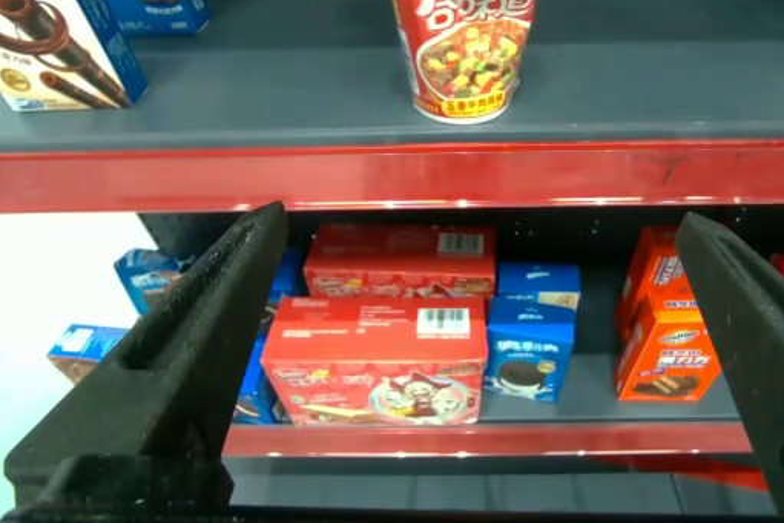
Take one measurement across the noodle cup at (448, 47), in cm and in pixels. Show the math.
Physical size ≈ 7.2 cm
Edges: (404, 47), (523, 47)
Size in the image = 523 - 404 = 119 px
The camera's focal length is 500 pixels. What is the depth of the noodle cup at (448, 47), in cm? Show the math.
Distance = focal length · physical size / size in the image = 500 · 7.2 / 119 = 30.3 cm
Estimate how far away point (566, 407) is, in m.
0.65
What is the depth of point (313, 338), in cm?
54.5
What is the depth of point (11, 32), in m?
0.31
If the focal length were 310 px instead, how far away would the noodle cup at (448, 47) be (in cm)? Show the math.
Distance = focal length · physical size / size in the image = 310 · 7.2 / 119 = 18.8 cm
